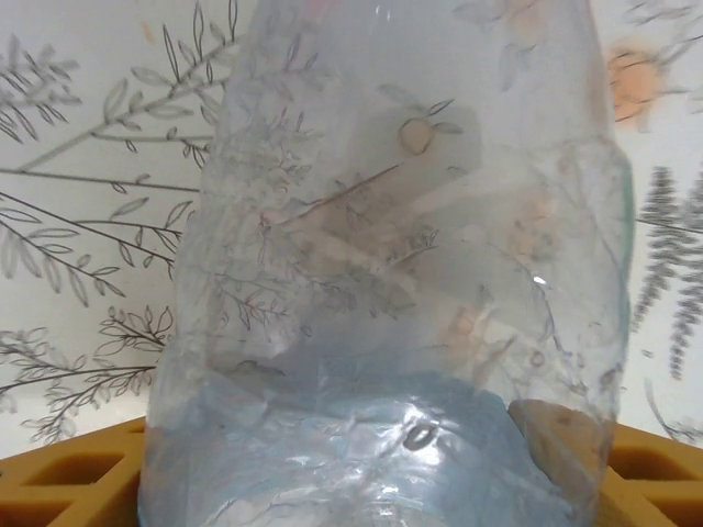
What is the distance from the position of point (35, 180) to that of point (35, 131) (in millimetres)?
10

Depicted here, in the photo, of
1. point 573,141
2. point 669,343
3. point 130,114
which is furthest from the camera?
point 669,343

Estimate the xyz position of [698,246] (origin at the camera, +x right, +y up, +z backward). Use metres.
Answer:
(0.105, 0.005, -0.128)

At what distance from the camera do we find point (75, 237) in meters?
0.094

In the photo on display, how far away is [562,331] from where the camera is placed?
121mm

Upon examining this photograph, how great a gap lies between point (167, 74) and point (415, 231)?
0.215 feet

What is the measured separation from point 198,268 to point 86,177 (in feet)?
0.099

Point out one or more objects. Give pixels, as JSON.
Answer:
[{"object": "crushed clear bottle", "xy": [386, 275]}]

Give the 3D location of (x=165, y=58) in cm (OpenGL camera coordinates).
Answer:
(-3.8, 4.3, -8.9)

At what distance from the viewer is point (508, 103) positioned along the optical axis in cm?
10.5

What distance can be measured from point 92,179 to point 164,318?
0.114 ft

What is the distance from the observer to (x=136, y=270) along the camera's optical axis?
0.099 m

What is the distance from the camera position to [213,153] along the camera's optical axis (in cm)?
9.6

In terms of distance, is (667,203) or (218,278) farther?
(667,203)

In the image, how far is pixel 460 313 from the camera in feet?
0.360

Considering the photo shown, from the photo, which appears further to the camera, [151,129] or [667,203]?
[667,203]

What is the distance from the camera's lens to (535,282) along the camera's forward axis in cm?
11.6

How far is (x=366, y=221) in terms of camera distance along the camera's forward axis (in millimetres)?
105
